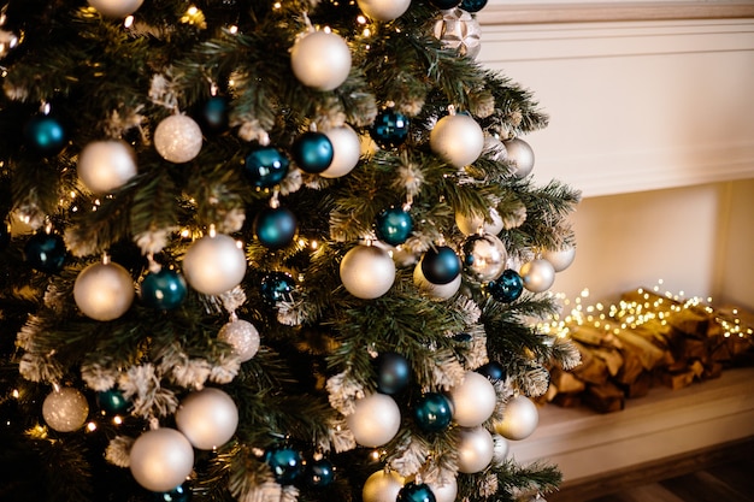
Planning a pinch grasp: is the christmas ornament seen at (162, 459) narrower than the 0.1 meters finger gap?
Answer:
yes
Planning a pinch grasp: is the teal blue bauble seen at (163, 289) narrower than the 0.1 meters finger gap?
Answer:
yes
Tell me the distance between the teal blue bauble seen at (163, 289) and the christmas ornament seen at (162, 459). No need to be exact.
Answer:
0.2 meters
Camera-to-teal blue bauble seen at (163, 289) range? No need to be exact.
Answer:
1.4 meters
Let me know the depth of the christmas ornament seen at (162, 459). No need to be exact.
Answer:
1.4 meters
